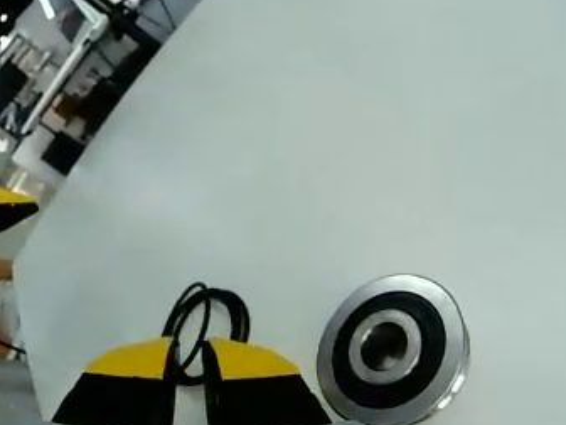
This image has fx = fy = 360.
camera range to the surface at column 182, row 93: 34.4 centimeters
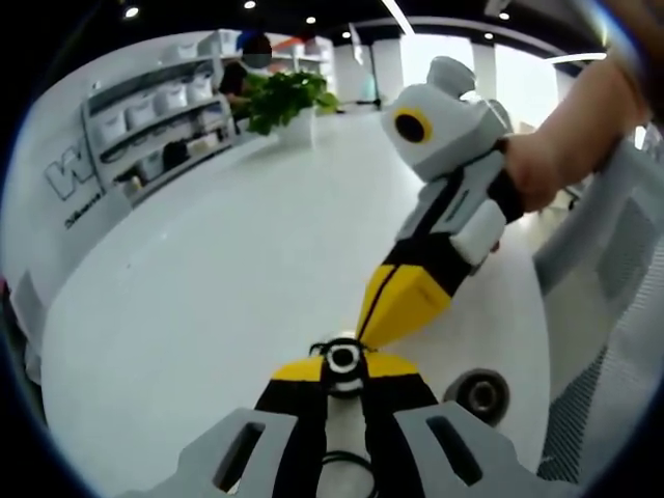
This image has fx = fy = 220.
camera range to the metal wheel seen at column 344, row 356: 12.7 centimeters
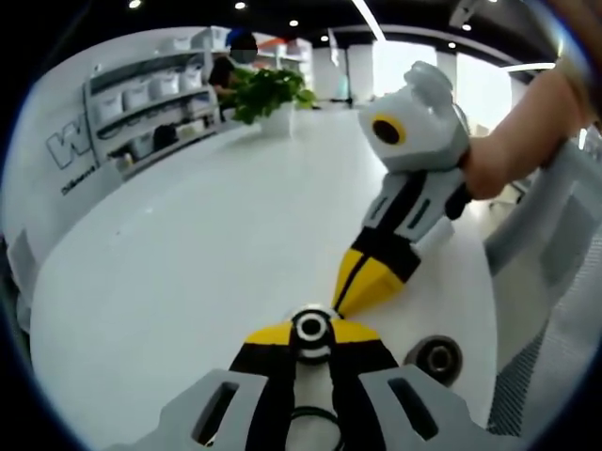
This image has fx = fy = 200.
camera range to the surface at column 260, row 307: 15.8 centimeters
